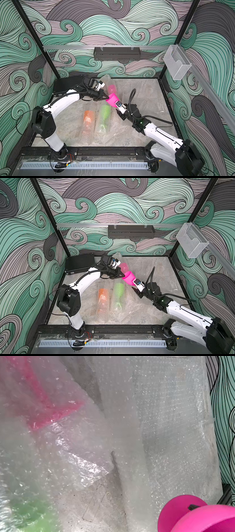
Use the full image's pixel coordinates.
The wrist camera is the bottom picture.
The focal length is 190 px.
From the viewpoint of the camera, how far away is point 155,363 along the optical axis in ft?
1.299

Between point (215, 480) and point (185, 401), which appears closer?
point (185, 401)

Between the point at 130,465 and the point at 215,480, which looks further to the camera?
the point at 215,480

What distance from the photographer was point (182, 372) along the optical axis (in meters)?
0.451

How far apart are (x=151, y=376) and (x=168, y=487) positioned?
21.8 centimetres

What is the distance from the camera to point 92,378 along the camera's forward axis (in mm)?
308

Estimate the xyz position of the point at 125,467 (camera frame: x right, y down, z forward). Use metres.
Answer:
(0.016, 0.039, 0.337)

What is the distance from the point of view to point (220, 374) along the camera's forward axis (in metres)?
0.571

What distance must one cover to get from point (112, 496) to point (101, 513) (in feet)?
0.102

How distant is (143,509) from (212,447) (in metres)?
0.336

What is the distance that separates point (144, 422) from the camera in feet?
1.213

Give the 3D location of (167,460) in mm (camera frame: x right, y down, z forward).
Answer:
(112, 33, 408)

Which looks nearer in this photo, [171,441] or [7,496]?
[7,496]

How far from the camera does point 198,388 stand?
497 mm

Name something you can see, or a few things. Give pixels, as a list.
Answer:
- wrapped pink goblet (17, 365)

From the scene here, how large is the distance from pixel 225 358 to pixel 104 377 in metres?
0.438

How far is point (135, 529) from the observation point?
0.344 m

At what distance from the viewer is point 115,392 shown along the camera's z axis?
0.332 meters
